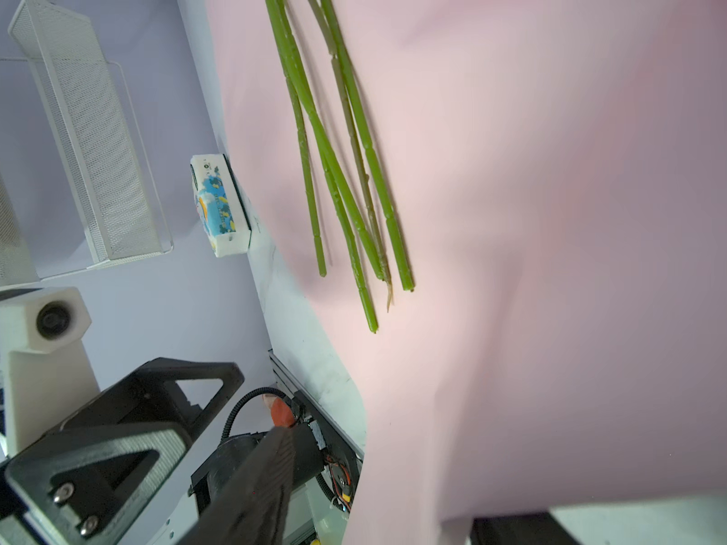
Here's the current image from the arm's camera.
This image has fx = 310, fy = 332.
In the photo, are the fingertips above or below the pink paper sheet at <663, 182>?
below
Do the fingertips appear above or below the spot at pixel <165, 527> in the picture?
above
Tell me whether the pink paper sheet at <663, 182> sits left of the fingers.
no
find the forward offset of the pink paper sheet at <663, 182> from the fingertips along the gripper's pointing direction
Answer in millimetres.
roughly 6 mm
